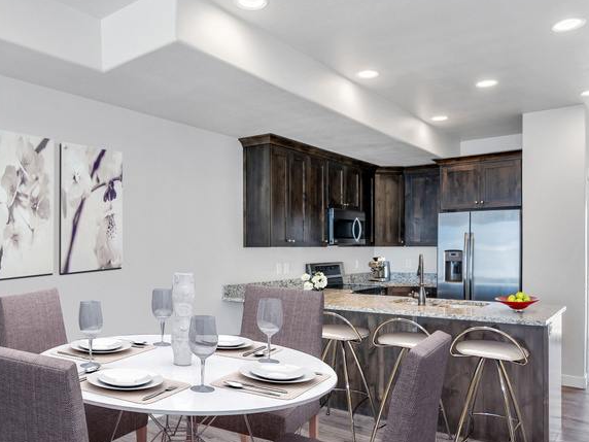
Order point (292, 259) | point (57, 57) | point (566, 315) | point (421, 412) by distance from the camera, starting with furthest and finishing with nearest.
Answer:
point (292, 259) > point (566, 315) > point (57, 57) > point (421, 412)

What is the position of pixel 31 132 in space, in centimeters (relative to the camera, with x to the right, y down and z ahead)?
(-159, -52, 310)

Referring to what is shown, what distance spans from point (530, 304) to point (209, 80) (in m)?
2.58

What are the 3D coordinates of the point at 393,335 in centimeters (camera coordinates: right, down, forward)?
(65, 75, 325)

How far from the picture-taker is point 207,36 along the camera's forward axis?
267 centimetres

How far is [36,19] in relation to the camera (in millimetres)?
2603

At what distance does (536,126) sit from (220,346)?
12.6 ft

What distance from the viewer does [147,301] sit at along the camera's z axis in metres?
3.73

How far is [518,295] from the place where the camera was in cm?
338

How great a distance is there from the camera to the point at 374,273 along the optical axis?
20.8 ft

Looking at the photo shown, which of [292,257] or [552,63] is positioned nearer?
[552,63]

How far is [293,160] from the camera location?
4922 millimetres

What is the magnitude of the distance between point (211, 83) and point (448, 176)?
10.6 ft

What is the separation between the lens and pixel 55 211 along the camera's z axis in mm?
3189

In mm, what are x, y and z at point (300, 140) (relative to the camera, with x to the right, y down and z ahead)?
(50, -719, 4743)

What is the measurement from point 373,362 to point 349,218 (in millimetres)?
2381

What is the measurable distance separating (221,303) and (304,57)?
220 centimetres

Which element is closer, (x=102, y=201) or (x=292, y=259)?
(x=102, y=201)

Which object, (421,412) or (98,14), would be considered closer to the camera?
(421,412)

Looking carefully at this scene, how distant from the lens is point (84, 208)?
10.9 ft

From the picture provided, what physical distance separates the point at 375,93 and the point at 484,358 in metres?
2.31

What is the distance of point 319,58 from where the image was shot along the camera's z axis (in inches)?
137

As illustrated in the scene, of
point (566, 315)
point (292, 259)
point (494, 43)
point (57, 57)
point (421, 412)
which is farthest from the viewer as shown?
point (292, 259)
